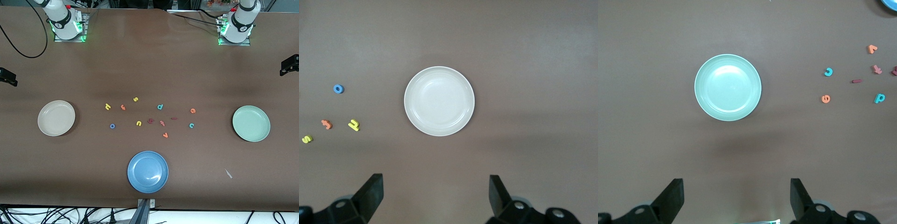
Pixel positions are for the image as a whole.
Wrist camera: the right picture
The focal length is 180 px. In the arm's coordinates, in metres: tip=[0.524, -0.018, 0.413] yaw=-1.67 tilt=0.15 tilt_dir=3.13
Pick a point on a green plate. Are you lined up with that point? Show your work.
Green plate: pixel (727, 87)
Where the gripper would land: (743, 102)
Error right in the image ≈ -0.047 m
Error up in the image ≈ 0.049 m
Image right, in the arm's axes = (cos(yaw), sin(yaw)) = (cos(-1.67), sin(-1.67)) = (-0.099, -0.995)
Image up, in the arm's axes = (-sin(yaw), cos(yaw)) = (0.995, -0.099)
Move = error right · image right + error up · image up = -0.047 · (-0.099, -0.995) + 0.049 · (0.995, -0.099) = (0.053, 0.042) m
Goal = tip + move = (0.524, -0.018) + (0.053, 0.042) = (0.577, 0.024) m
Distance to move = √(0.053² + 0.042²) = 0.068 m
Lined up (within 0.02 m)? 0.068 ≥ 0.02, so no
